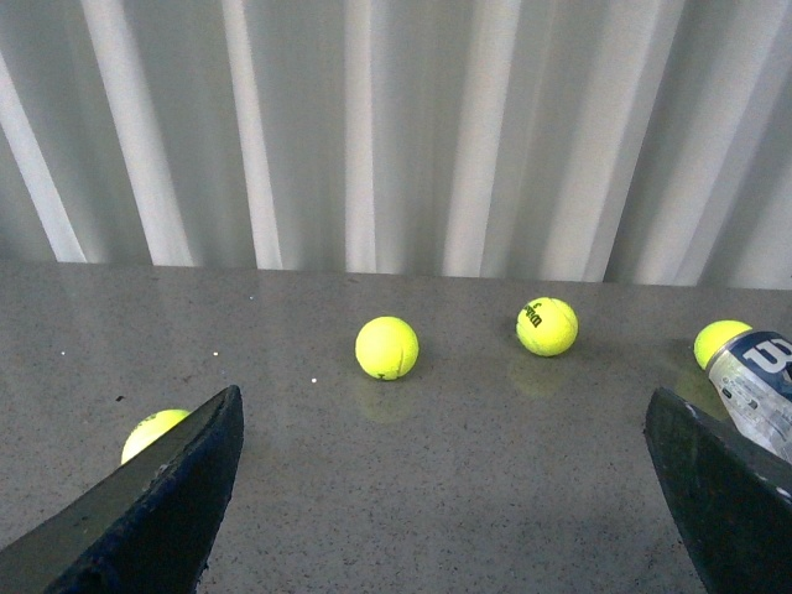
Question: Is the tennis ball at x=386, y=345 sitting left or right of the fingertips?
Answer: left

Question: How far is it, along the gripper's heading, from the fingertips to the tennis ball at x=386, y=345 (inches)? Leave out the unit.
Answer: 13.4

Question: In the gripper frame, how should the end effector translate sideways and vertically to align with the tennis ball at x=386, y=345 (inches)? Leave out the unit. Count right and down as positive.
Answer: [-0.7, 8.7]

